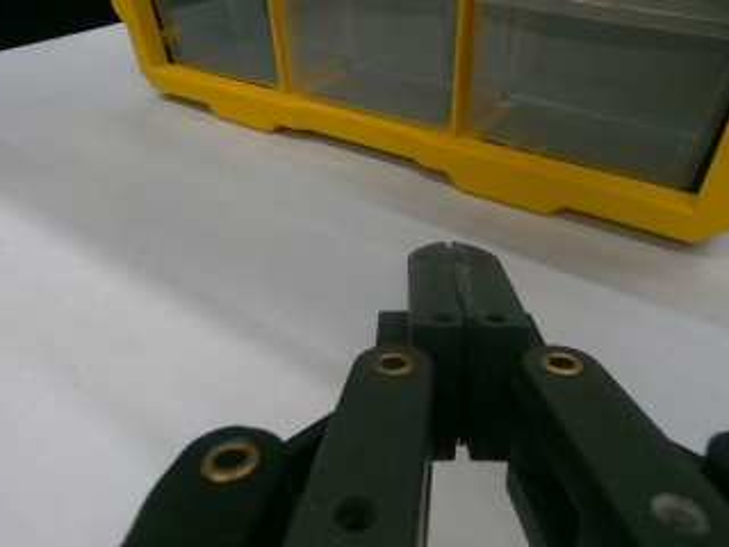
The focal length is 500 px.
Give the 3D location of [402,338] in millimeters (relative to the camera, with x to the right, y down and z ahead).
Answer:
(7, 12, 92)

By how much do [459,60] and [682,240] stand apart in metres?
0.137

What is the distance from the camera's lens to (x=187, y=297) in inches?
8.28

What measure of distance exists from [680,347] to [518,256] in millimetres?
75

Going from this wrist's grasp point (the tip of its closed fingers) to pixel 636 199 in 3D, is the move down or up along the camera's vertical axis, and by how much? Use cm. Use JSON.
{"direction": "up", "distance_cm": 3.9}

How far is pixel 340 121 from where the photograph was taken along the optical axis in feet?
0.969

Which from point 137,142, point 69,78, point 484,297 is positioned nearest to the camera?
point 484,297

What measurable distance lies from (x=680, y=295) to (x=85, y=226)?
0.903ft

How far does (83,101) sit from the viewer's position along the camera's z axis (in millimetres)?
386

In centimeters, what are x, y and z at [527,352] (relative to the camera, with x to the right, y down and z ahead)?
(2.6, 1.2, 7.6)

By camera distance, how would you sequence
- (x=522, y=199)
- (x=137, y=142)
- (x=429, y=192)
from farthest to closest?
(x=137, y=142)
(x=429, y=192)
(x=522, y=199)

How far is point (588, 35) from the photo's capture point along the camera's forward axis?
7.77 inches

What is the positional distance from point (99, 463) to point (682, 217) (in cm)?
23.6

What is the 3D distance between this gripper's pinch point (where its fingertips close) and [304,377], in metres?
0.080

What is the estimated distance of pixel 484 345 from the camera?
0.265 ft

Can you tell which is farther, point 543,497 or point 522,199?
point 522,199

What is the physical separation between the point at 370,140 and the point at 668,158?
0.515ft

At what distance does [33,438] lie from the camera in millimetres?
163

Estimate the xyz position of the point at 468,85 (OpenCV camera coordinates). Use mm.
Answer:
(52, -94, 245)

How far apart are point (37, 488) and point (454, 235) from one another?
0.590 ft

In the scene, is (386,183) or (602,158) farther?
(386,183)

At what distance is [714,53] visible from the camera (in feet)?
0.570

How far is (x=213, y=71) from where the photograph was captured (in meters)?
0.354

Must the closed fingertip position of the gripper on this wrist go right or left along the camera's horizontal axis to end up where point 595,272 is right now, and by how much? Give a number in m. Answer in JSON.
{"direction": "right", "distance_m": 0.082}

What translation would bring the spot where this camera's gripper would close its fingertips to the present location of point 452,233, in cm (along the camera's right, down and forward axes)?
(2.4, -2.6, 12.5)

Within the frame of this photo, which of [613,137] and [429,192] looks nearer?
[613,137]

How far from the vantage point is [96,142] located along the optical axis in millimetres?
329
